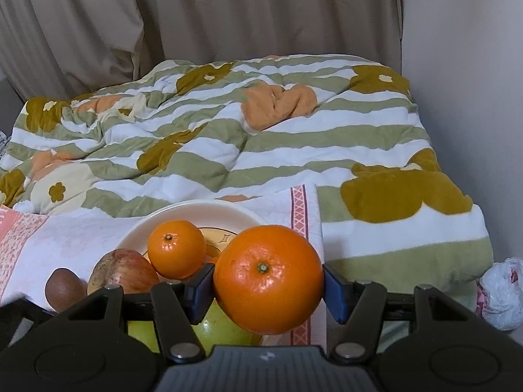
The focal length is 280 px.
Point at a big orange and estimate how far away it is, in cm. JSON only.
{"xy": [268, 277], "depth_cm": 11.4}
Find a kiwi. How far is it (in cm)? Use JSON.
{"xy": [65, 289], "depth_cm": 24.5}
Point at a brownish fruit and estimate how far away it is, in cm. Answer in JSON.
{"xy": [127, 269], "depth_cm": 21.2}
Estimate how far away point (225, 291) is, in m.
0.12
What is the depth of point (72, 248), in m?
0.33
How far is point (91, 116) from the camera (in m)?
0.92
